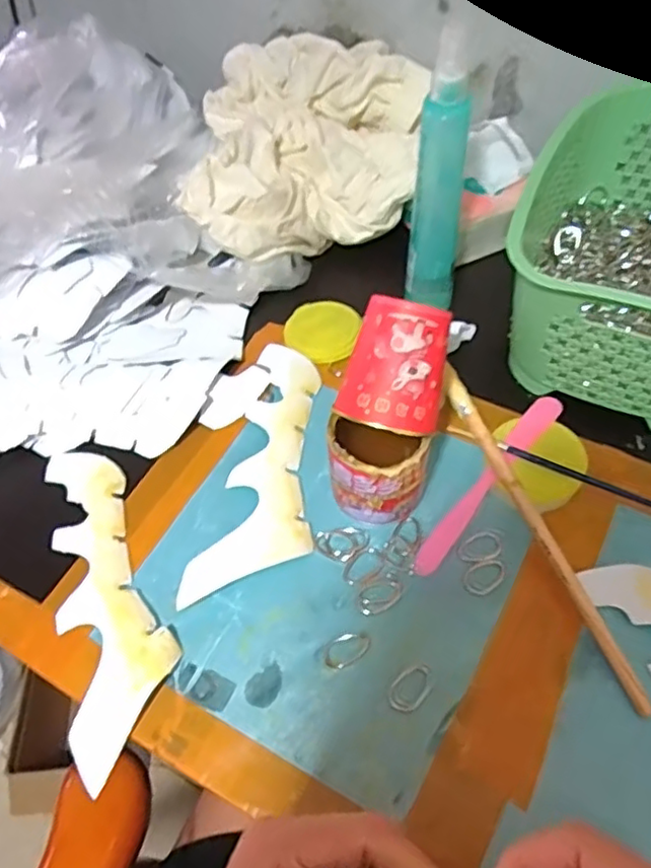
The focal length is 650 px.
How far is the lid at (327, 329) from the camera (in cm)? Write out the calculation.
Edge pixels: (283, 333), (358, 332)
True size: about 6.4 cm
Size in the image = sqrt((358 - 283)^2 + (333 - 332)^2) = 75 px
Depth = focal length * true size / size in the image = 650 * 6.4 / 75 = 55.5 cm
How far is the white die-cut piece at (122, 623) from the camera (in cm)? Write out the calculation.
Edge pixels: (57, 455), (96, 798)
True size: about 23.0 cm
Size in the image = sqrt((96 - 57)^2 + (798 - 455)^2) = 345 px
Depth = focal length * true size / size in the image = 650 * 23.0 / 345 = 43.3 cm
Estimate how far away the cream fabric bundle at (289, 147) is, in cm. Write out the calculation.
Edge pixels: (183, 185), (415, 185)
True size: about 21.8 cm
Size in the image = 415 - 183 = 232 px
Depth = focal length * true size / size in the image = 650 * 21.8 / 232 = 61.1 cm
